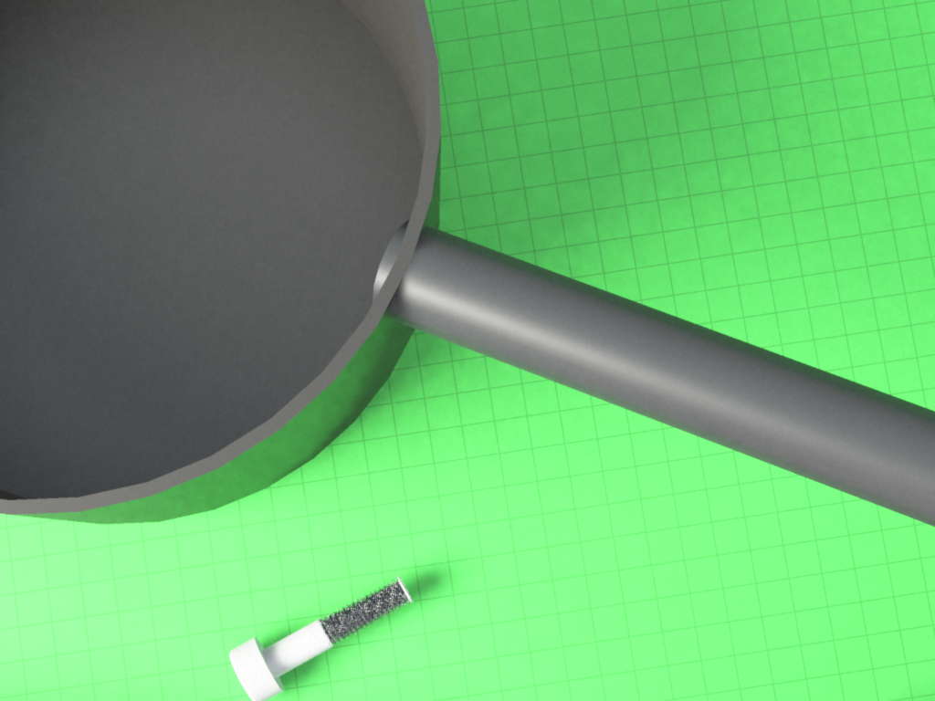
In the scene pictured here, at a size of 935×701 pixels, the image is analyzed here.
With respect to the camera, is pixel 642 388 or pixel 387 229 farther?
pixel 387 229

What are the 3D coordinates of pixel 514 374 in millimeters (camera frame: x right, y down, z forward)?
(12, 6, 478)

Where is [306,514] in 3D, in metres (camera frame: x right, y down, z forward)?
(-0.041, 0.042, 0.473)

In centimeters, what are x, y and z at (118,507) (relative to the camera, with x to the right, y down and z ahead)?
(-7.4, 3.3, 38.9)

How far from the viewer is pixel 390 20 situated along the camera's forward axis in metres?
0.447

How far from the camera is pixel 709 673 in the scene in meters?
0.467

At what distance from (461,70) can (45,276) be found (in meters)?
0.122

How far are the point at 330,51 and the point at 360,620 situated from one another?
14.9cm

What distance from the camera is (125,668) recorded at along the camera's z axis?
1.535ft

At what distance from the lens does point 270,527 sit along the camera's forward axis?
47.3cm

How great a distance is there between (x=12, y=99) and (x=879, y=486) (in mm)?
253

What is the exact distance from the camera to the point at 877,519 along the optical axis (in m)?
0.472

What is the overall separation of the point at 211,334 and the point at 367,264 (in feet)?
0.145

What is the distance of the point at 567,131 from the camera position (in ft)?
1.597

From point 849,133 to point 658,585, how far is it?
129 mm

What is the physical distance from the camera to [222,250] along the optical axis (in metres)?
0.479

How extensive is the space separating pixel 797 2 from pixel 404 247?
6.40 inches

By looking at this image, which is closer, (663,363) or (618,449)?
(663,363)

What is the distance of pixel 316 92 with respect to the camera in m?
0.485

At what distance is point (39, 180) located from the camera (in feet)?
1.581
